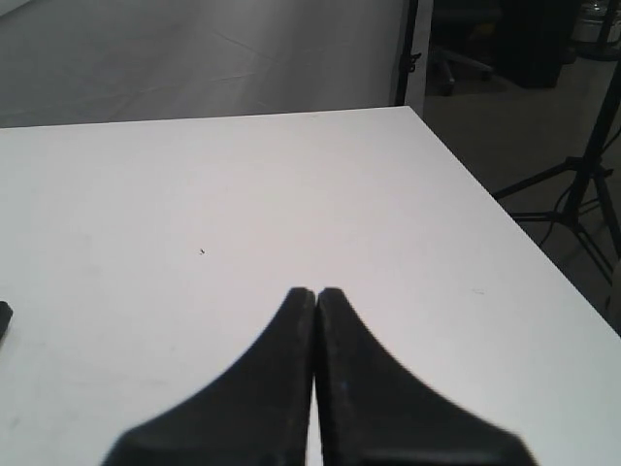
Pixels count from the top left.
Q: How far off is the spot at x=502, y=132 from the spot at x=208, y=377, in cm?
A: Roughly 215.2 centimetres.
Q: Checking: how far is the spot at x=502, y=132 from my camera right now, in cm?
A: Roughly 219.0 centimetres.
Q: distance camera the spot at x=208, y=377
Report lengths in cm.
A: Roughly 31.5 centimetres.
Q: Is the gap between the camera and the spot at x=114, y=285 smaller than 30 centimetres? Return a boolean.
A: False
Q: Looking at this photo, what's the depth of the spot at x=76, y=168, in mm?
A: Roughly 534 millimetres.
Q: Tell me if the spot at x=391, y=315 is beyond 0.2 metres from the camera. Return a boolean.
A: True
